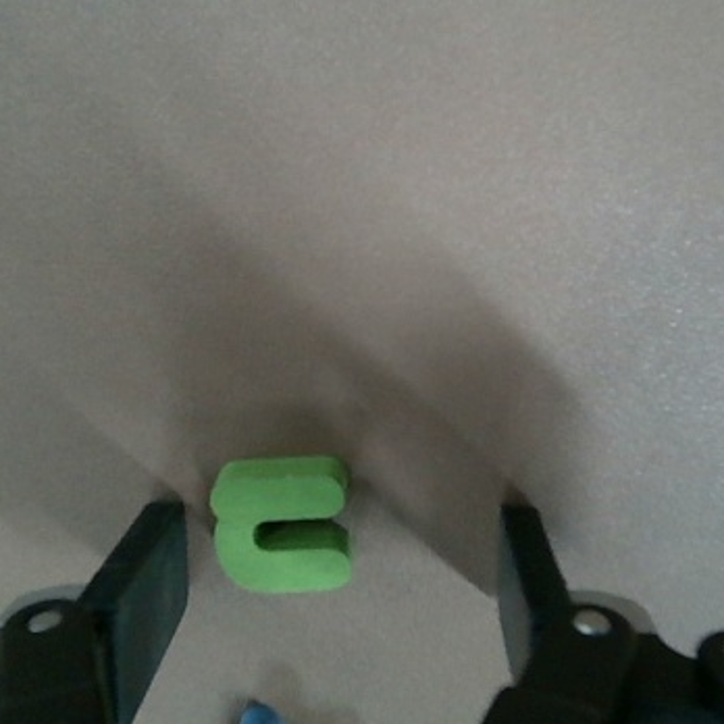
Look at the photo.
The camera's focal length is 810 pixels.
Would a ruler show the small green letter as wider than 0.4 in?
Yes.
Camera distance of the small green letter? Report lengths in inches.
It's about 5.8 in away.
